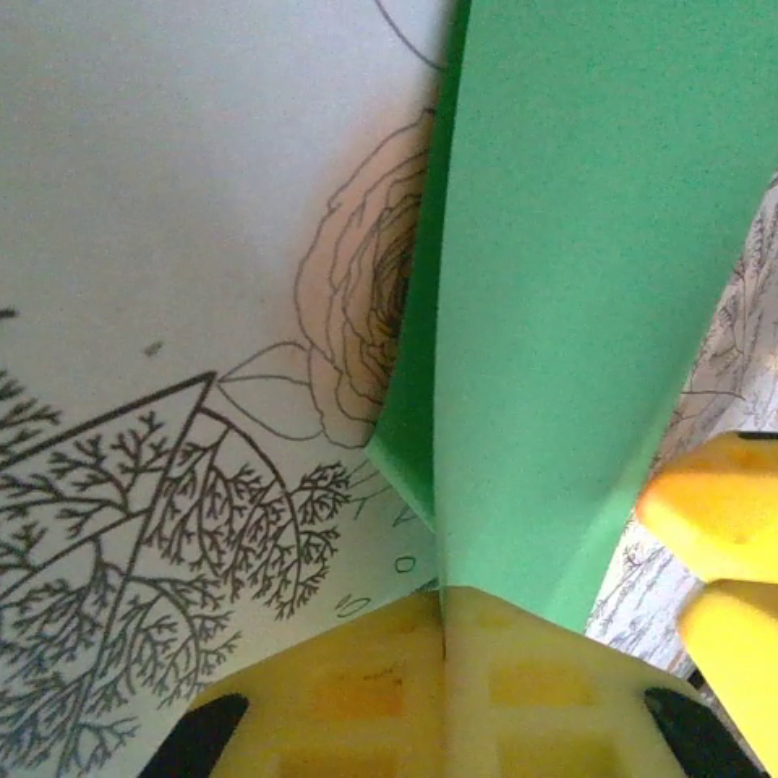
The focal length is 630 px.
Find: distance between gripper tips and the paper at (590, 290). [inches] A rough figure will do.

2 in.

